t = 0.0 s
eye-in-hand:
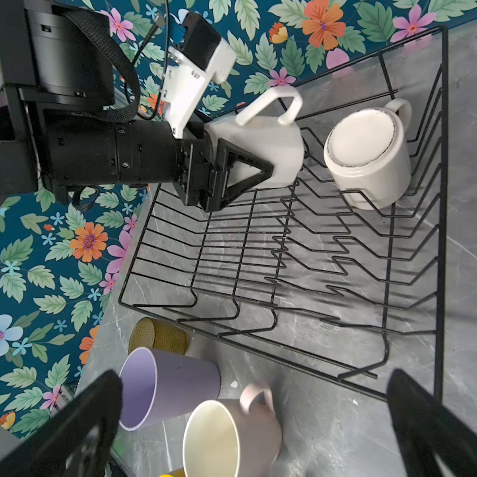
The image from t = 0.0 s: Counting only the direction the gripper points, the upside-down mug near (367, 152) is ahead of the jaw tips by 22 centimetres.
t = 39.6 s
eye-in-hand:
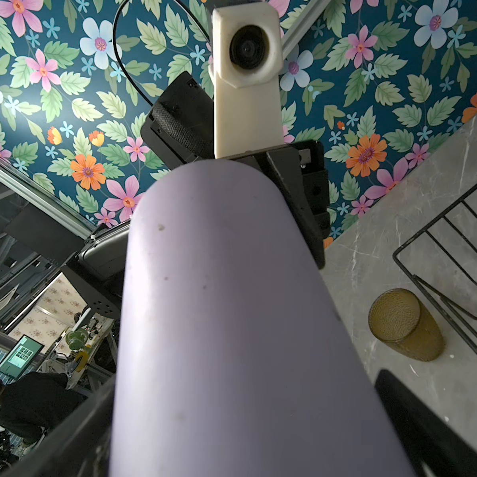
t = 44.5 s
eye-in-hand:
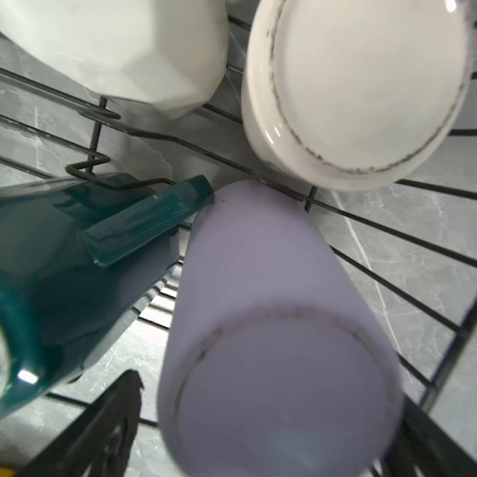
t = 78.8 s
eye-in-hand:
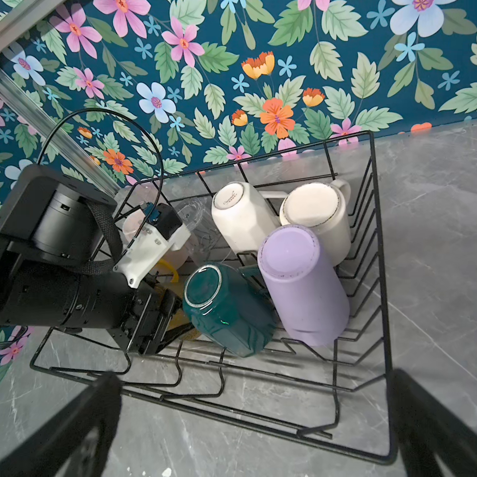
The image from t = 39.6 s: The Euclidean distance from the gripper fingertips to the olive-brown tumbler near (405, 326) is 32 centimetres.
